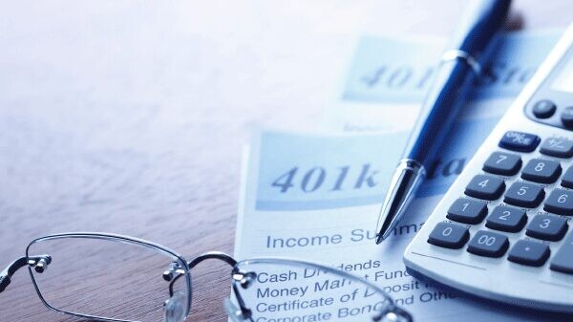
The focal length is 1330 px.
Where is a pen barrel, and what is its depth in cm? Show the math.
Pixel: (439, 111)
Opposite edges: (415, 160), (462, 60)
Apparent size = √((462 - 415)² + (160 - 60)²) = 110 px
True size ≈ 3.8 cm
Depth = focal length · true size / apparent size = 1330 · 3.8 / 110 = 45.9 cm
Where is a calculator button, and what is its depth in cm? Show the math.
Pixel: (449, 235)
Opposite edges: (430, 235), (469, 235)
Apparent size = 469 - 430 = 39 px
True size ≈ 1.2 cm
Depth = focal length · true size / apparent size = 1330 · 1.2 / 39 = 40.9 cm
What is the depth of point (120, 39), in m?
0.561
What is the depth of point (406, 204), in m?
0.422
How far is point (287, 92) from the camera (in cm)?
50.7
